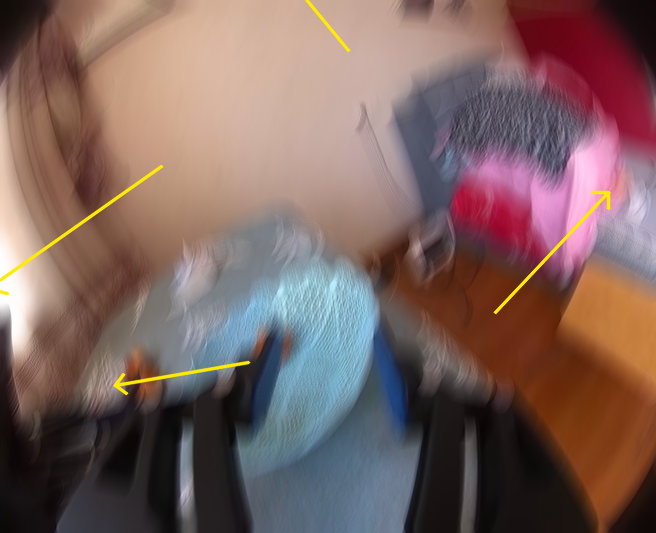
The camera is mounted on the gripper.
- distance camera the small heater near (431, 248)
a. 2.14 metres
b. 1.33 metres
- b. 1.33 metres
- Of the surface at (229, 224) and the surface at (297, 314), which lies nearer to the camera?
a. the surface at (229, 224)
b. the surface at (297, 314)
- b. the surface at (297, 314)
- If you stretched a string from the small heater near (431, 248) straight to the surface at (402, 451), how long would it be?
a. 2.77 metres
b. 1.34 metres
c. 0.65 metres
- b. 1.34 metres
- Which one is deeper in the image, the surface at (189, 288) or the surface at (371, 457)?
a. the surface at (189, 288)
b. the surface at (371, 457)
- a. the surface at (189, 288)
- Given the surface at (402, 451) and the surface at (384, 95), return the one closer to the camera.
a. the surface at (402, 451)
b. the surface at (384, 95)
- a. the surface at (402, 451)
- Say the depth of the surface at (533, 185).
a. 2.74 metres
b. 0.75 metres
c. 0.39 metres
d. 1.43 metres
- b. 0.75 metres
